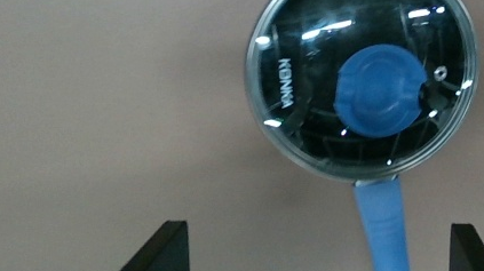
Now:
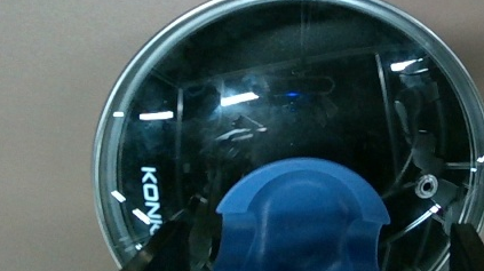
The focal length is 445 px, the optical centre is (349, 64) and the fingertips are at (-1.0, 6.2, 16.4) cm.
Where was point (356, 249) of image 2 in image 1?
[409, 90]
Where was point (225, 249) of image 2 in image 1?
[343, 92]
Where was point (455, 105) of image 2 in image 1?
[454, 31]
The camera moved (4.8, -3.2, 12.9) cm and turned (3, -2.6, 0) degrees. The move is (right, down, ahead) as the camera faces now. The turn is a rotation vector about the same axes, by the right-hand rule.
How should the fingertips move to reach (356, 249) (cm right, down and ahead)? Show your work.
In image 1: (409, 90)
Lens distortion: small
Without the rotation = (409, 90) rotated by (-3, 2.6, 0) degrees = (430, 114)
Parallax in y = 114 - 249 = -135 px
Pixels from centre = 114 - 64 = 50 px
Depth = (focal length * move down - pixels from centre * move ahead) / parallax = (445 * (-3.2) - 50 * 12.9) / (-135) = (-1424 - 645) / (-135) = -2069 / (-135) = 15.3 cm
Right of the camera = (x - centre x) * depth / focal length = (356 - 349) * 15.3 / 445 = 0.2 cm
Down from the camera = (y - centre y) * depth / focal length = (249 - 64) * 15.3 / 445 = 6.4 cm
From the fingertips = (right, down, depth) - fingertips = (0.2, 6.4, 15.3) - (-1.0, 6.2, 16.4) = (1.2, 0.2, -1.1) cm
Between the fingers? yes
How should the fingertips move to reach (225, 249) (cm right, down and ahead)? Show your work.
In image 1: (343, 92)
Lens distortion: small
Without the rotation = (343, 92) rotated by (-3, 2.6, 0) degrees = (363, 116)
Parallax in x = 363 - 225 = 138 px
Pixels from centre = 363 - 349 = 14 px
Depth = (focal length * move right - pixels from centre * move ahead) / parallax = (445 * 4.8 - 14 * 12.9) / 138 = (2136 - 180.6) / 138 = 1955.4 / 138 = 14.2 cm
Right of the camera = (x - centre x) * depth / focal length = (225 - 349) * 14.2 / 445 = -4.0 cm
Down from the camera = (y - centre y) * depth / focal length = (249 - 64) * 14.2 / 445 = 5.9 cm
From the fingertips = (right, down, depth) - fingertips = (-4.0, 5.9, 14.2) - (-1.0, 6.2, 16.4) = (-3.0, -0.3, -2.2) cm
Between the fingers? maybe
